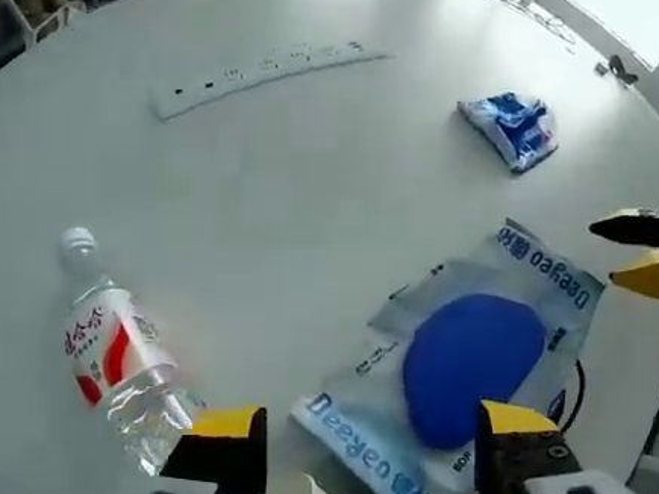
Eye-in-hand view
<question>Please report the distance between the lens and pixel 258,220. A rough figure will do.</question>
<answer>roughly 0.22 m</answer>
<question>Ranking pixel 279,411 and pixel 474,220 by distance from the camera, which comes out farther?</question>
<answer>pixel 474,220</answer>
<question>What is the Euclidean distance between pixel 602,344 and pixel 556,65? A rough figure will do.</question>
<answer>roughly 0.70 m</answer>
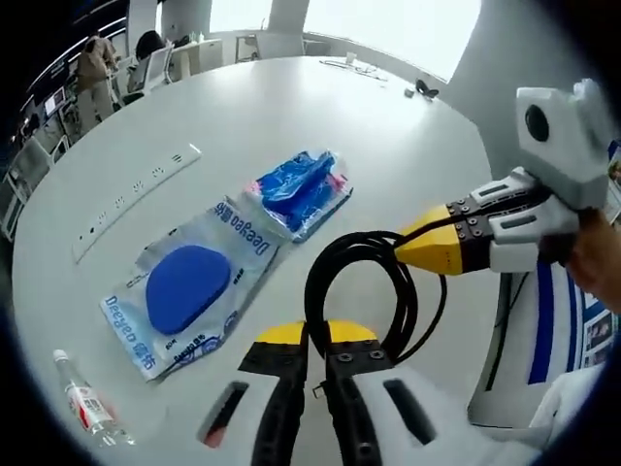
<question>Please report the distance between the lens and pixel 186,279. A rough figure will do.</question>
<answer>roughly 0.17 m</answer>
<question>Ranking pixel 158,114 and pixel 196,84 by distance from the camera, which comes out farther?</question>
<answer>pixel 196,84</answer>
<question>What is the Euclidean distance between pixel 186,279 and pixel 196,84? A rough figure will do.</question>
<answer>roughly 0.69 m</answer>
